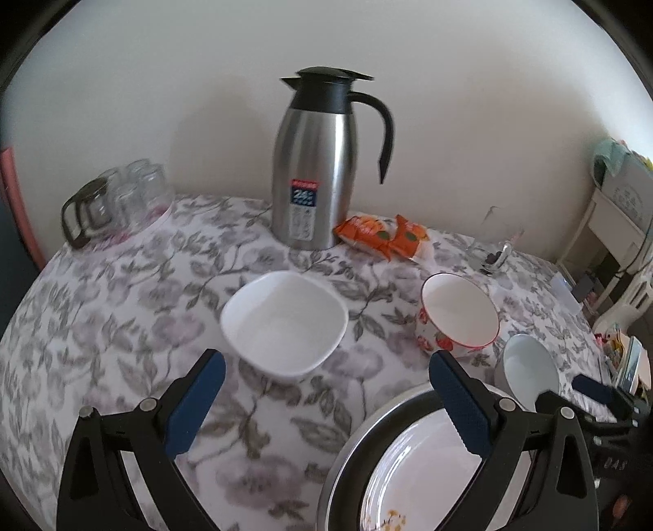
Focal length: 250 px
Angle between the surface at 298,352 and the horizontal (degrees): 4
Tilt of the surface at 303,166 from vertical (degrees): 18
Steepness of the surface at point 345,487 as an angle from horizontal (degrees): 10
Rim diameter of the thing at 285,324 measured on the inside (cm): 11
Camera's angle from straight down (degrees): 48
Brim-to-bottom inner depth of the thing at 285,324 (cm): 6
